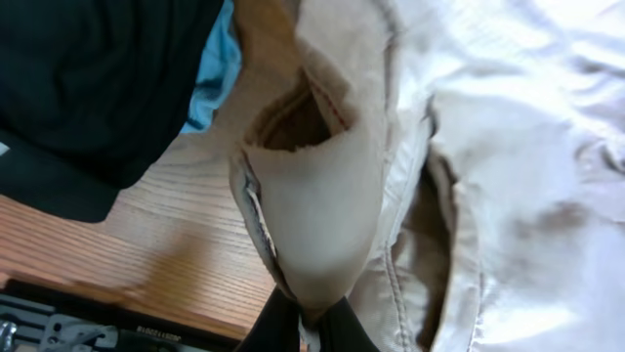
### depth of the point at (587, 125)
Report lengths in m. Number only.
0.291

### what depth is the point at (262, 56) at
Report lengths in m. Number only.
0.255

### what's the real distance the point at (166, 237) to the point at (587, 125)
Report lengths in m. Number only.
0.411

### Along the viewing direction, how far away is the point at (134, 69)? Report lengths in m. Number only.
0.223

### What's the depth to the point at (463, 149)? Report lengths in m. Number only.
0.285

